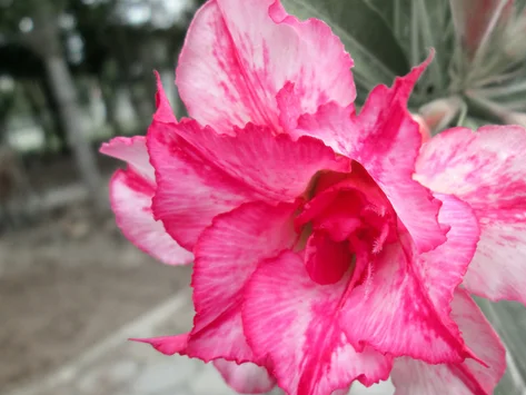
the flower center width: 0.015 m
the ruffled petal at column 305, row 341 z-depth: 0.123 m
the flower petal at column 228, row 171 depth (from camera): 0.122 m
